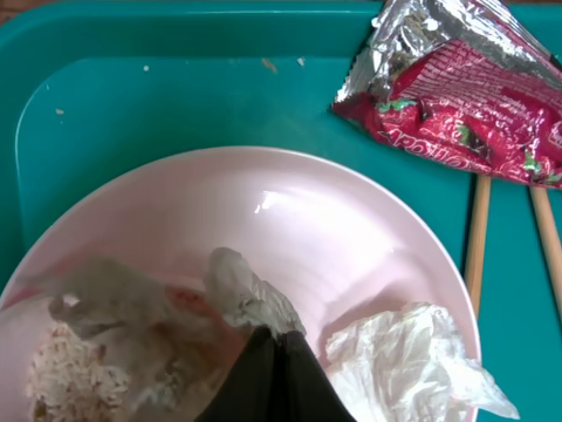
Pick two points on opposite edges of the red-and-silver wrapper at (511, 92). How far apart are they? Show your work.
Actual size ≈ 5.4 cm
Opposite edges: (483, 173), (532, 35)
Size in pixels = √((532 − 483)² + (173 − 35)²) = 146 px
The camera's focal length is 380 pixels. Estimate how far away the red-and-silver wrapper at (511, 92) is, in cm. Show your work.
Distance = focal length × actual size / size in pixels = 380 × 5.4 / 146 = 14.1 cm
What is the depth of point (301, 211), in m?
0.148
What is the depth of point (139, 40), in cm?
13.8
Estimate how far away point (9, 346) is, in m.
0.126
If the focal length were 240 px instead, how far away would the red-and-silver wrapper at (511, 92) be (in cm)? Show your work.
Distance = focal length × actual size / size in pixels = 240 × 5.4 / 146 = 8.9 cm
